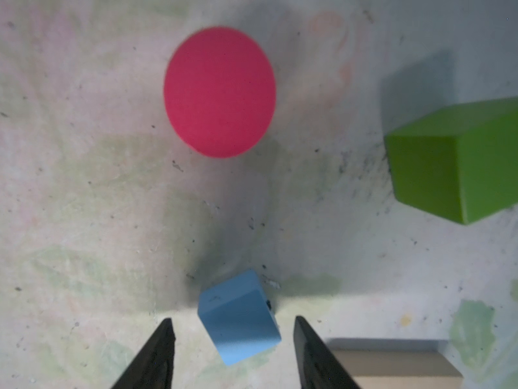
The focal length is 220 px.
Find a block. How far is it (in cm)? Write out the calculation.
Pixel: (237, 318)
Opposite edges: (208, 333), (268, 304)
Apparent size = √((268 - 208)² + (333 - 304)²) = 67 px
True size ≈ 2.9 cm
Depth = focal length · true size / apparent size = 220 · 2.9 / 67 = 9.5 cm
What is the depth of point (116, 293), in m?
0.103
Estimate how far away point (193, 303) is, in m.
0.108
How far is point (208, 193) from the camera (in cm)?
9.4
